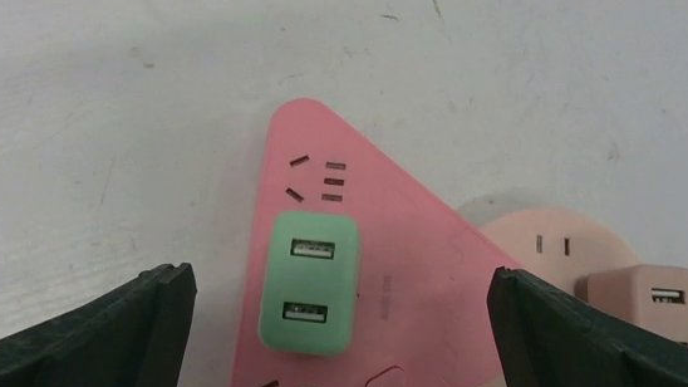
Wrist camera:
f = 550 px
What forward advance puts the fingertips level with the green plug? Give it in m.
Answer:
0.012 metres
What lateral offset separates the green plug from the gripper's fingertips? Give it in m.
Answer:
Left: 0.007 metres
